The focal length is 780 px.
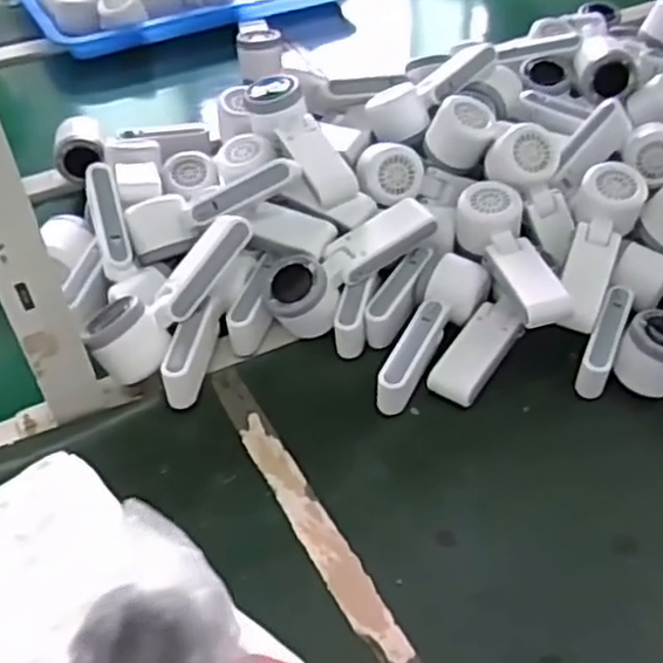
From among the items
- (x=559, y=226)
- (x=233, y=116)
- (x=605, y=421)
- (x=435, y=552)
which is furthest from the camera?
(x=233, y=116)

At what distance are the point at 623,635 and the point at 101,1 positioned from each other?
101.1 centimetres

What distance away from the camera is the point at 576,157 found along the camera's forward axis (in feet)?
2.461

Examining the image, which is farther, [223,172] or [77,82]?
[77,82]

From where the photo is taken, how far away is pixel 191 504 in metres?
0.578

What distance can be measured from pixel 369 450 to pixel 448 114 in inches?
13.16

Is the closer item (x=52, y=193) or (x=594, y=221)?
(x=594, y=221)

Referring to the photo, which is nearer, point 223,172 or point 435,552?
point 435,552

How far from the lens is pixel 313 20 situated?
1287mm

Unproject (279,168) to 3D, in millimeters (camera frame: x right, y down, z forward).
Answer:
(-44, -140, 678)

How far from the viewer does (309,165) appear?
0.725 metres

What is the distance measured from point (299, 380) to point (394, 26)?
4.945 ft

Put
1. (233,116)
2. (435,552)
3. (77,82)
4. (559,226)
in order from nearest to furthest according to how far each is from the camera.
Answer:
(435,552)
(559,226)
(233,116)
(77,82)

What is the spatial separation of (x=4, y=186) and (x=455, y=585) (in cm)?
39.5

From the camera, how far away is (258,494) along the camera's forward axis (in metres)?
0.589

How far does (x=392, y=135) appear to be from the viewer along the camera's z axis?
812 millimetres

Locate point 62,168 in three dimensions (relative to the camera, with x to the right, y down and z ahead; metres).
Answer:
(-0.291, -0.177, 0.867)

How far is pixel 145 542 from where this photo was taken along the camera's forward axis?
1.655ft

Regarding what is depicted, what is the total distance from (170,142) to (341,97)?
0.195 meters

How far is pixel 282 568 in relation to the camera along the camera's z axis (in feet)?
1.791

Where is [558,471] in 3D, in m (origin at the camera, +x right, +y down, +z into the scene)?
(0.178, 0.110, 0.603)

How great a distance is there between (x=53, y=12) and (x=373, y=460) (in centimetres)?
84.6

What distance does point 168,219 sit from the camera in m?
0.707
